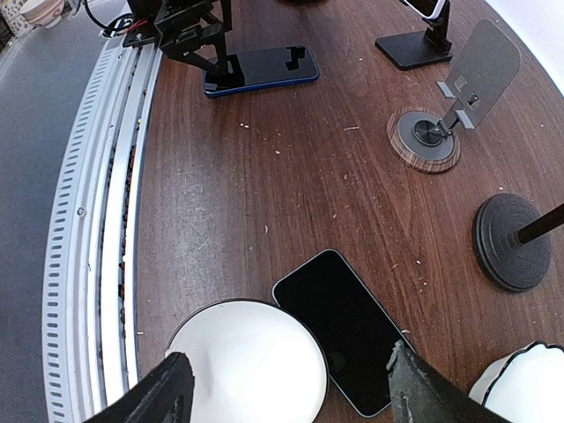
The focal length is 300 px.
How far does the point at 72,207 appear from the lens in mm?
292

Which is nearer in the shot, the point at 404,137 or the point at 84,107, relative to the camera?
the point at 404,137

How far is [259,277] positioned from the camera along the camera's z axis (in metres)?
0.263

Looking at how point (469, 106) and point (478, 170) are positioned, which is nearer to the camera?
point (469, 106)

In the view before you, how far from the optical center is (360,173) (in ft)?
0.993

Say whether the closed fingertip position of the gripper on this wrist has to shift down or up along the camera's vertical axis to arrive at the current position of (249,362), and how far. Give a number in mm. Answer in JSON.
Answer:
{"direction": "down", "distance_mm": 46}

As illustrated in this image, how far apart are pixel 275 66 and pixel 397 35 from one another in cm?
20.5

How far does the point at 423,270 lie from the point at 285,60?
306 millimetres

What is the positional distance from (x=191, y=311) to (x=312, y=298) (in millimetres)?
109

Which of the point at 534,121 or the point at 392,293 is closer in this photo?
the point at 392,293

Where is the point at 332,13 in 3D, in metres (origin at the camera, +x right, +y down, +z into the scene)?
(0.078, -0.328, 0.424)

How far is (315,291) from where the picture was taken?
0.251 metres

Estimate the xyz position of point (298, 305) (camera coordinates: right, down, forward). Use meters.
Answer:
(0.010, 0.081, 0.246)

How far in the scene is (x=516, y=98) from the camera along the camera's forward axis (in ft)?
1.156

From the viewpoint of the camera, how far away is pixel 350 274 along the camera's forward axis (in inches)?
10.08

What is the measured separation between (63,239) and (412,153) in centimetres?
40.3

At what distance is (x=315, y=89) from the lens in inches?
13.77

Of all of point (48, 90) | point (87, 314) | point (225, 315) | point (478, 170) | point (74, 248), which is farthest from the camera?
point (48, 90)

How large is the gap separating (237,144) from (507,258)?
312 mm

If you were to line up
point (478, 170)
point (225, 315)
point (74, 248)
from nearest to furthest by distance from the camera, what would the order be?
point (225, 315) < point (74, 248) < point (478, 170)

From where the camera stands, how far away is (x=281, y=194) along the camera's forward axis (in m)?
0.295

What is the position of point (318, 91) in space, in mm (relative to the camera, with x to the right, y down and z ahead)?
(40, -146, 349)

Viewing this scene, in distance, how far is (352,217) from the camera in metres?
0.284

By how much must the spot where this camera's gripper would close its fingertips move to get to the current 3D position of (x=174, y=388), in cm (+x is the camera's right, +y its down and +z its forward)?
(-3.6, 0.0, -1.6)

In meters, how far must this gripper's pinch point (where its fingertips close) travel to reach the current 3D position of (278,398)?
0.104

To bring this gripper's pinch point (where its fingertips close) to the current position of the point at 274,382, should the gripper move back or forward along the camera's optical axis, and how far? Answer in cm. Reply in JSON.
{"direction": "forward", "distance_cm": 8.1}

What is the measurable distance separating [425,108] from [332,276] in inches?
9.35
